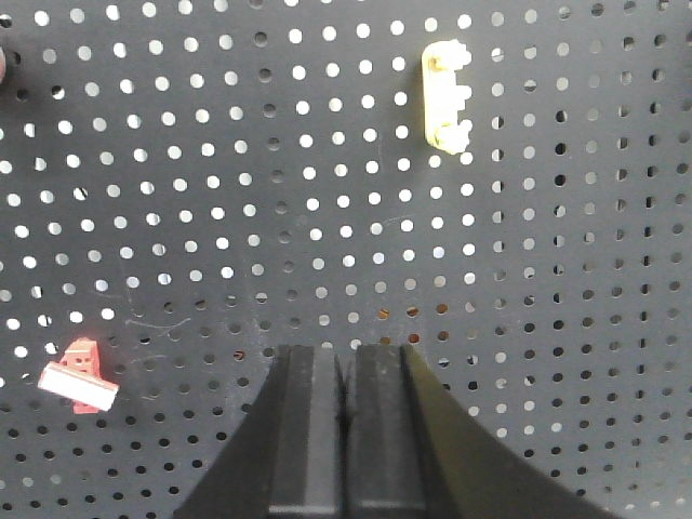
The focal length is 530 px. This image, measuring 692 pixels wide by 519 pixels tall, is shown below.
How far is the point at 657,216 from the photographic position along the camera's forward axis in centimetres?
28.2

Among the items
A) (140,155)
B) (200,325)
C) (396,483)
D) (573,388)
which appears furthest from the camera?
(573,388)

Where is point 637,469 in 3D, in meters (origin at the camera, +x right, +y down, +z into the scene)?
(0.174, 0.137, 0.322)

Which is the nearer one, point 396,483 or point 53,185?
point 396,483

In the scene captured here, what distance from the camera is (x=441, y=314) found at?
0.948ft

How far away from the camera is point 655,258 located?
0.943 ft

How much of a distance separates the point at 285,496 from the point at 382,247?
212 mm

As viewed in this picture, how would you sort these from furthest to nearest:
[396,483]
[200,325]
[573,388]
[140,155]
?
1. [573,388]
2. [200,325]
3. [140,155]
4. [396,483]

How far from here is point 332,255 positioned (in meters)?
0.278

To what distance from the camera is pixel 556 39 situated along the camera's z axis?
10.08 inches

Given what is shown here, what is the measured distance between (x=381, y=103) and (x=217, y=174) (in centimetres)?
8.7

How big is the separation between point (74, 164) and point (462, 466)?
24.7cm

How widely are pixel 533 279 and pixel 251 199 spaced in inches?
6.08

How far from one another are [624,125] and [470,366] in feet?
0.484

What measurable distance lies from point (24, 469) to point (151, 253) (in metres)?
0.150

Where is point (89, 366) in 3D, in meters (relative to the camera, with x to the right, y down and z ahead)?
(-0.132, 0.064, 0.276)

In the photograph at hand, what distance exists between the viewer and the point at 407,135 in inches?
10.37

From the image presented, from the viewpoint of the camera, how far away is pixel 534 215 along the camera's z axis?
278mm

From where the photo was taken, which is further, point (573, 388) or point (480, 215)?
point (573, 388)

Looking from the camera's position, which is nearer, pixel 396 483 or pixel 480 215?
pixel 396 483

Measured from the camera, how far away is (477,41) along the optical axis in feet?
0.834

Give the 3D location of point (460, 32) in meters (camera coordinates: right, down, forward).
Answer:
(0.053, -0.098, 0.253)

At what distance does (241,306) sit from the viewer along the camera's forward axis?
0.283 m
